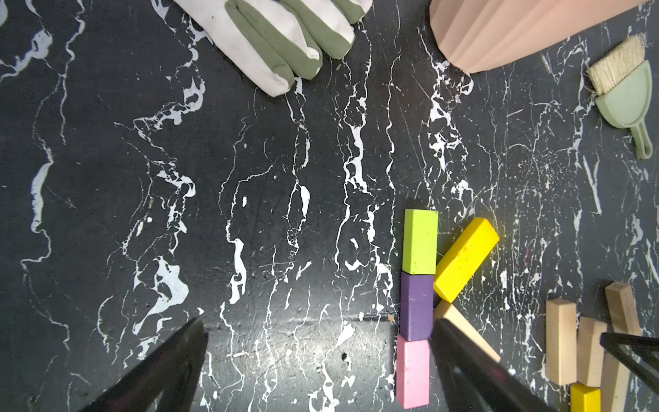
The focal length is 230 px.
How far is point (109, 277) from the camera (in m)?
0.179
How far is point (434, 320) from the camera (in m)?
0.240
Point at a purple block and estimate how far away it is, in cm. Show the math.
Location: (417, 290)
Edges: (400, 305), (432, 306)
Size in the image = sqrt((432 - 400)^2 + (306 - 305)^2) = 32 px
Actual size: about 3.2 cm
Distance = focal length * actual size / size in the image = 230 * 3.2 / 32 = 23.0 cm
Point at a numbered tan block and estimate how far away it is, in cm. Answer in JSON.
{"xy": [561, 309], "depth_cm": 27.7}
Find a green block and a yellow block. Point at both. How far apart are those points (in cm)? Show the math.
Green block: at (422, 220), depth: about 23.2 cm
Yellow block: at (458, 265), depth: about 24.2 cm
Gap in the image plane: about 6.1 cm
Depth gap = 24.2 - 23.2 = 1.0 cm
Straight-line distance = sqrt(gap in the image plane^2 + depth gap^2) = sqrt(6.1^2 + 1.0^2) = 6.2 cm
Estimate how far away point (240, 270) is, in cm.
20.3
